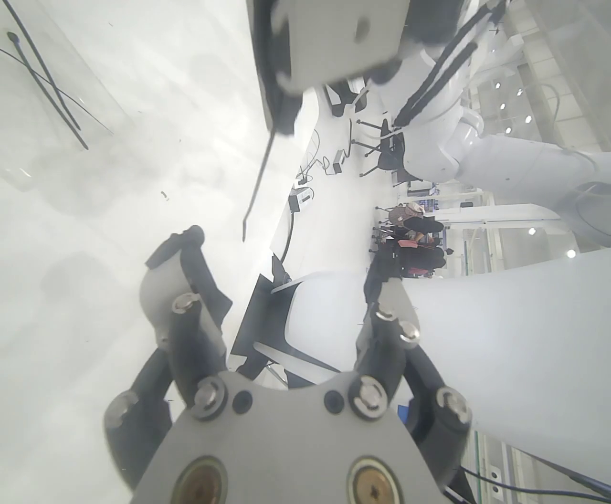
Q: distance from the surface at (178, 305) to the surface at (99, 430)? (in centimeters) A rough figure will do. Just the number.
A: 26
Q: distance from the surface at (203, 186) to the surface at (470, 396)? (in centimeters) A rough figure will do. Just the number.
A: 46
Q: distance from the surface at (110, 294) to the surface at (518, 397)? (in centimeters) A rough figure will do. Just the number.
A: 48
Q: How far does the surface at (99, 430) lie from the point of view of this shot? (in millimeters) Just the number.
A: 214
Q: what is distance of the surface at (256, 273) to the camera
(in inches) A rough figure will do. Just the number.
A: 16
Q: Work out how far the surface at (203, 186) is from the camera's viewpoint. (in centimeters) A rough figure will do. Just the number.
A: 31
